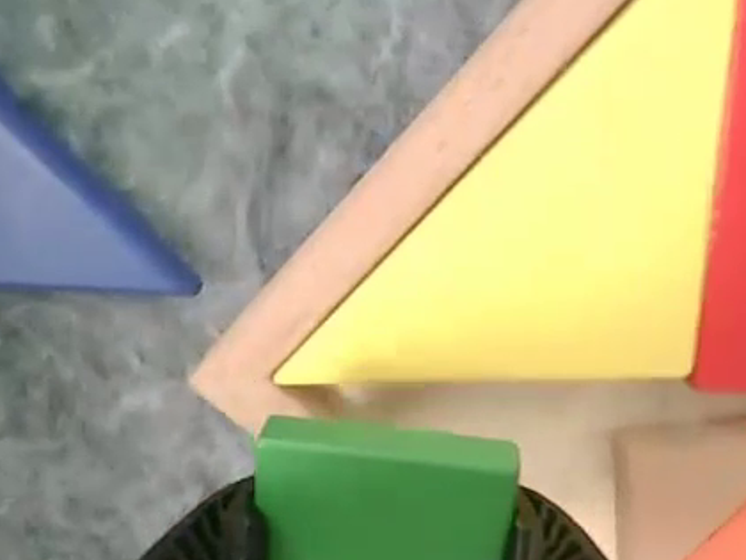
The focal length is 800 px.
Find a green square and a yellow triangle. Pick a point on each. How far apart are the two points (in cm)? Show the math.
Green square: at (389, 518), depth ~ 11.4 cm
Yellow triangle: at (556, 267), depth ~ 12.6 cm
Difference in the image plane ~ 4.6 cm
Depth difference = 12.6 - 11.4 = 1.2 cm
Straight-line distance = sqrt(difference in the image plane**2 + depth difference**2) = sqrt(4.6**2 + 1.2**2) = 4.8 cm
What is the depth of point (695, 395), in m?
0.141
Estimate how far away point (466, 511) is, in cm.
11.3
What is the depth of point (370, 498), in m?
0.114
